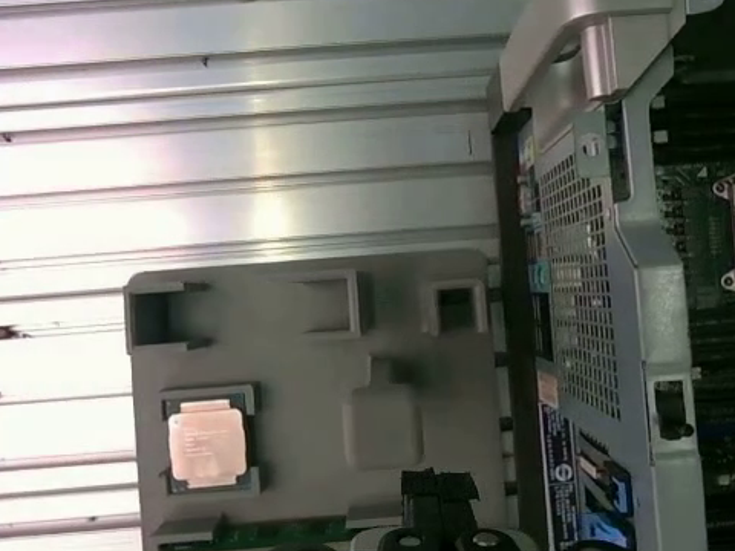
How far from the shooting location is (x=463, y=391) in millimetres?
364

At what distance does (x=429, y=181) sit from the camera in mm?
373

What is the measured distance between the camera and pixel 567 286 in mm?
284

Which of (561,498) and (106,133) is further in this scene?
(106,133)

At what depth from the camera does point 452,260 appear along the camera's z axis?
1.200ft

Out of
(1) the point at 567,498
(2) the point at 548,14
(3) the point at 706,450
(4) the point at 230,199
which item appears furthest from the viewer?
(4) the point at 230,199

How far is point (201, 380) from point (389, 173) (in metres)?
0.169

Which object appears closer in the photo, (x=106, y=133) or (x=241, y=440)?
(x=241, y=440)

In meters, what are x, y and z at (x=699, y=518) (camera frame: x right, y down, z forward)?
(0.111, 0.081, 0.197)

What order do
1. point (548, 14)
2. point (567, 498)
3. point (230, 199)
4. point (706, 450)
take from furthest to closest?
point (230, 199)
point (567, 498)
point (706, 450)
point (548, 14)

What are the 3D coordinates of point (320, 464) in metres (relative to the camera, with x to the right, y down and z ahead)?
(-0.028, 0.113, 0.365)

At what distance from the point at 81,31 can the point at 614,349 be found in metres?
0.363

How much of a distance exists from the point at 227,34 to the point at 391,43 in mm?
103

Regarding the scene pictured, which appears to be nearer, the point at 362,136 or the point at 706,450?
the point at 706,450

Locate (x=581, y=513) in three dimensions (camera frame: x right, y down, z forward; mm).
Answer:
(124, 138, 346)

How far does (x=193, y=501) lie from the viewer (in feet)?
1.174

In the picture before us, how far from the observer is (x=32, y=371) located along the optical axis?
379 millimetres

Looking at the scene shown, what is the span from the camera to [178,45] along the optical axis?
381 millimetres

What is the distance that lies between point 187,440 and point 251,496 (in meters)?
0.049

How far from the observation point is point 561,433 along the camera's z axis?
0.348m

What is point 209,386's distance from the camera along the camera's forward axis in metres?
0.360

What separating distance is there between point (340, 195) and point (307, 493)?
18.1cm

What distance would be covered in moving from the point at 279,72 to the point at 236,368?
18.4cm
